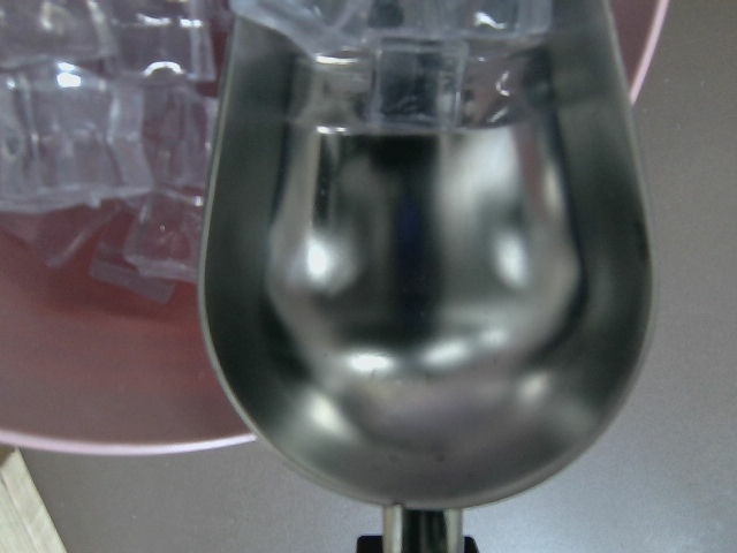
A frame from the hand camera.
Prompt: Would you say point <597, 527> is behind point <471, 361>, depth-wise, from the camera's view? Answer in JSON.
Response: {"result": true}

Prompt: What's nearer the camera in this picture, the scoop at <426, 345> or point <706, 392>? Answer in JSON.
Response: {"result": "scoop at <426, 345>"}

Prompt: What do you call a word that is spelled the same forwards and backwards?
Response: It is called a palindrome.

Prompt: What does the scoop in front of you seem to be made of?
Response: Shiny metal, likely stainless steel

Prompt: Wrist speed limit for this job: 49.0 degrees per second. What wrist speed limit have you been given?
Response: My wrist speed limit is 49.0 degrees per second.

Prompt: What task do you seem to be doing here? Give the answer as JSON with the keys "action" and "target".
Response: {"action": "scooping", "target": "clear ice-like pieces"}

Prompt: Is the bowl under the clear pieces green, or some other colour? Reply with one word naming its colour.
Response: Pink

